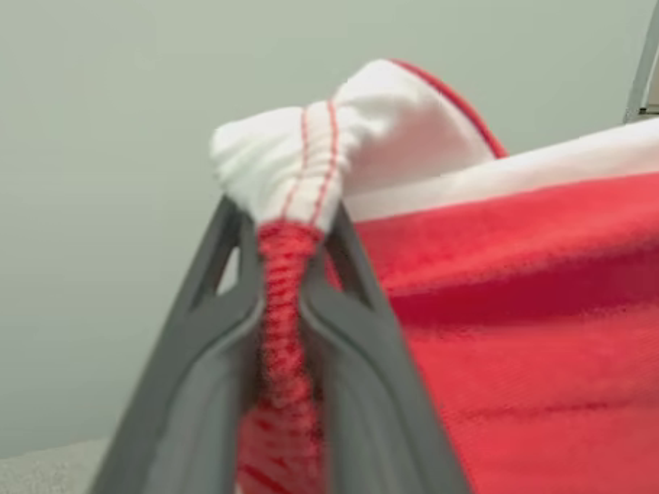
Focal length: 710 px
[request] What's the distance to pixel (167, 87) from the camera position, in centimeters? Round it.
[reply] approx. 61 centimeters
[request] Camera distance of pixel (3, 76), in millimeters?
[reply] approx. 538 millimeters
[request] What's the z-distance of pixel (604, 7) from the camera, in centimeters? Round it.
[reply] approx. 79 centimeters
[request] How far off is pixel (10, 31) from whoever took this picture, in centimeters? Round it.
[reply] approx. 53 centimeters
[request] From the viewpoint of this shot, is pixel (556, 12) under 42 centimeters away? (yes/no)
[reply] no
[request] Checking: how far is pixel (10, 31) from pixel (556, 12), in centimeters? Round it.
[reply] approx. 56 centimeters
